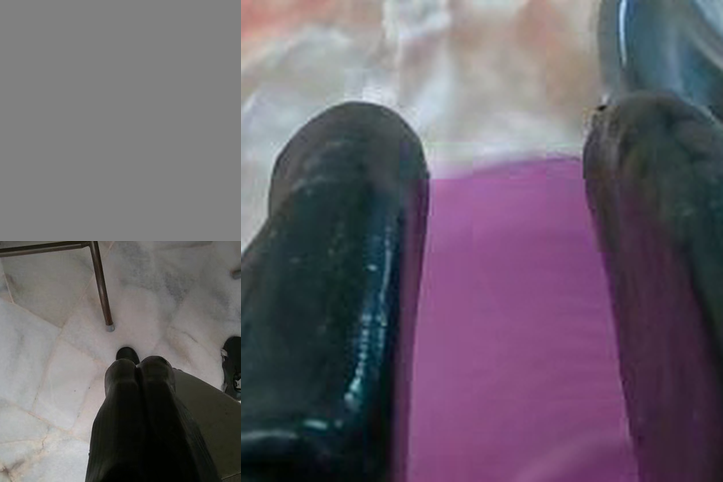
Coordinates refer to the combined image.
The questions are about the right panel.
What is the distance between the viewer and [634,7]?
0.222 m

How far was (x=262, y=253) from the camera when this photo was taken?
0.230ft

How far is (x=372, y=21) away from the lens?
31.8cm

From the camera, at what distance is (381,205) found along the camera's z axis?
75 millimetres

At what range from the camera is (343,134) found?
0.088 metres

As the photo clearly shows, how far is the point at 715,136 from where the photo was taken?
0.084 metres

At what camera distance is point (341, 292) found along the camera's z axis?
2.59 inches

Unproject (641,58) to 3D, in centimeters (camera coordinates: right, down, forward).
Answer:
(3.7, -4.3, 21.7)

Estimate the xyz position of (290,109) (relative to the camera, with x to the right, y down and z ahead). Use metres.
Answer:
(-0.064, -0.044, 0.305)

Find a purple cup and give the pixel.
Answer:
(508,425)

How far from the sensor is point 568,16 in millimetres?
285
